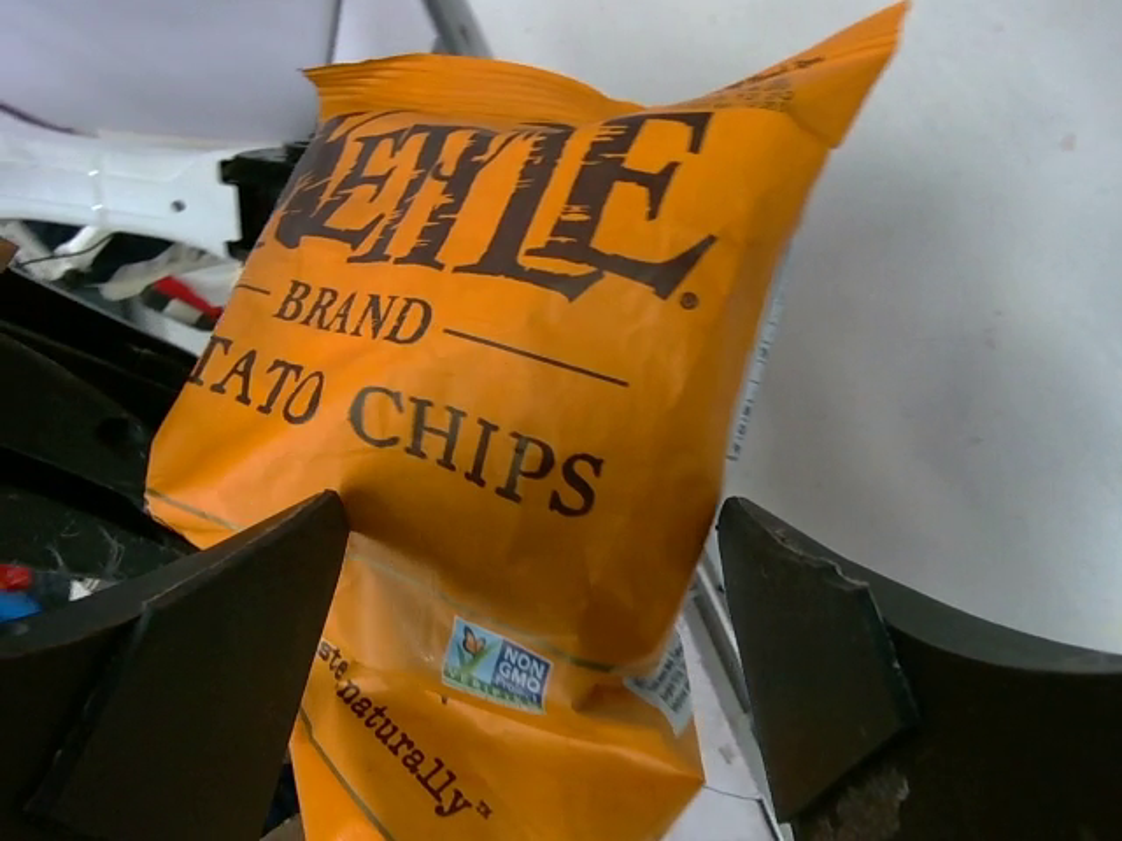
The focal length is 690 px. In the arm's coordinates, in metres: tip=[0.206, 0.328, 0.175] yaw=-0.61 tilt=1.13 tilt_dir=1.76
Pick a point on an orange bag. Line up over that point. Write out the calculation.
Orange bag: pixel (484, 333)
Spot straight below the gripper: (532, 507)
Error right in the image ≈ -0.003 m
Error up in the image ≈ 0.039 m
Image right, in the arm's axes = (cos(yaw), sin(yaw)) = (cos(-0.61), sin(-0.61)) = (0.820, -0.573)
Image up, in the arm's axes = (-sin(yaw), cos(yaw)) = (0.573, 0.820)
Move = error right · image right + error up · image up = -0.003 · (0.820, -0.573) + 0.039 · (0.573, 0.820) = (0.020, 0.034) m
New position = tip + move = (0.206, 0.328) + (0.020, 0.034) = (0.226, 0.362) m
Distance to move = √(0.020² + 0.034²) = 0.039 m
Lined up to begin with (within 0.02 m)? 0.039 ≥ 0.02, so no
